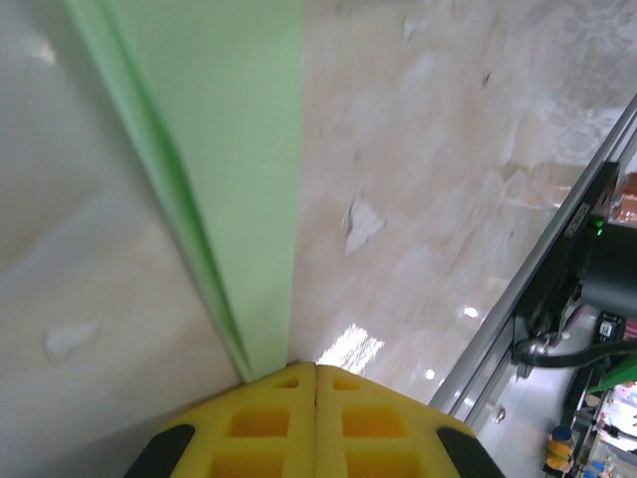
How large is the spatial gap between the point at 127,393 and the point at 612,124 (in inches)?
14.96

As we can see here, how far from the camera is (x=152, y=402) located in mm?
65

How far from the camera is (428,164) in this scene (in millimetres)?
111

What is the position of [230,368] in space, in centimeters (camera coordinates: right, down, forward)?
(-1.6, 2.5, 7.6)

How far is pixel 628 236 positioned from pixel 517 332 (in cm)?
10.8

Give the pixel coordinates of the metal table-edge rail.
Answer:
[512, 297]

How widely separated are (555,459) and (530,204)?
1.649 ft

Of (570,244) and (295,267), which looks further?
(570,244)

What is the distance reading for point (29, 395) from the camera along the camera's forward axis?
51 mm

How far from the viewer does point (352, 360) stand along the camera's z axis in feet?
0.356

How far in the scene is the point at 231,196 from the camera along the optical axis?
0.065 meters

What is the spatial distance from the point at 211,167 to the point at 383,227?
54mm

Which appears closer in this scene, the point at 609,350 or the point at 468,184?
the point at 468,184

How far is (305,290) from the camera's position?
3.39 inches

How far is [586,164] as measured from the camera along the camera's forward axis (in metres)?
0.271

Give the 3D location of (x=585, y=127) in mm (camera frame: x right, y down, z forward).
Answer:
(171, -71, 242)

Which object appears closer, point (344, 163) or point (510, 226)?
point (344, 163)

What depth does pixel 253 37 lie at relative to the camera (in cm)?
6.1

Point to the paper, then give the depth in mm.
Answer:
(224, 149), 62 mm
